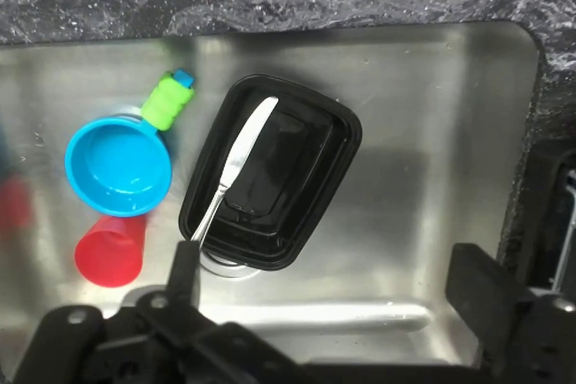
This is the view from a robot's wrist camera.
[request] gripper aperture needed for the red cup at (107, 254)?
[reply] about 7.6 centimeters
[request] I want to know how far the blue round dish at (119, 171) is from the camera.
[reply] about 54.8 centimeters
